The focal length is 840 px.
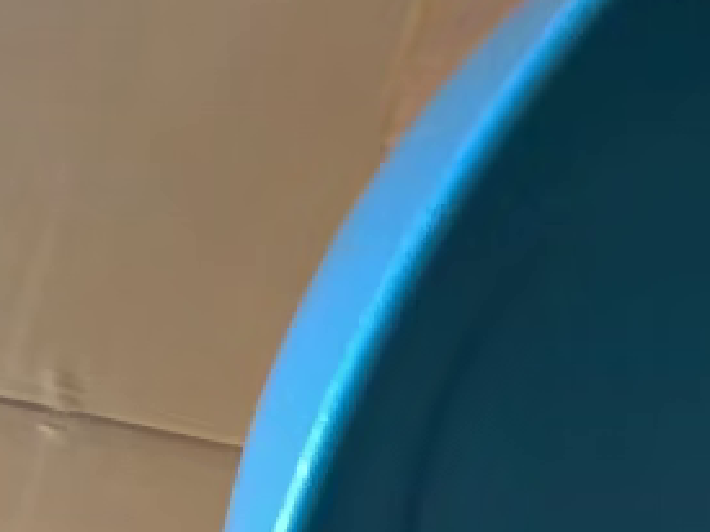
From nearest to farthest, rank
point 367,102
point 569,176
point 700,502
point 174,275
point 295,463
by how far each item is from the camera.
point 295,463, point 569,176, point 700,502, point 174,275, point 367,102

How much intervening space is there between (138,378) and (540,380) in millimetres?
505

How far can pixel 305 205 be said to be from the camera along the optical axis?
2.064 feet

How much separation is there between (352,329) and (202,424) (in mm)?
567

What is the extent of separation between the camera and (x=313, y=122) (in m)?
0.622

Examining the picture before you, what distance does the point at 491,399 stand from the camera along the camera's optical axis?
115 millimetres

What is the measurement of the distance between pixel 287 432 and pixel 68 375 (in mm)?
525

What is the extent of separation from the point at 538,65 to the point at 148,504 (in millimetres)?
589

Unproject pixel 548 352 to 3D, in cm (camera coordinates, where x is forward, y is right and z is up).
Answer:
(11.7, 2.5, -1.2)

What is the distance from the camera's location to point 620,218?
4.59 inches

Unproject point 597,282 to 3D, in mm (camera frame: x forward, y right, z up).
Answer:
(118, 31, -2)

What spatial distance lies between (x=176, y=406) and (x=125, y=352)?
0.192 feet

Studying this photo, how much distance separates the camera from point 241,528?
0.253ft

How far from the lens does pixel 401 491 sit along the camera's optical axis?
0.110 meters

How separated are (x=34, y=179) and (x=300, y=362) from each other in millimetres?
497

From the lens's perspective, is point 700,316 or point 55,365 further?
point 55,365

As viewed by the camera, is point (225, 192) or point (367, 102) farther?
point (367, 102)

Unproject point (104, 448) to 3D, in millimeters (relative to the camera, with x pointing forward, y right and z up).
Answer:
(580, -180, -131)

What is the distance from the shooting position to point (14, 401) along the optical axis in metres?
0.542

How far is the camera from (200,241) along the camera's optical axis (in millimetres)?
592

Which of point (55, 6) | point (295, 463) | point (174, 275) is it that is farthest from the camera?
point (174, 275)

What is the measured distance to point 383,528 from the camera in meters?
0.109

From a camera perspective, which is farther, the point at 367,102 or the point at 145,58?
the point at 367,102
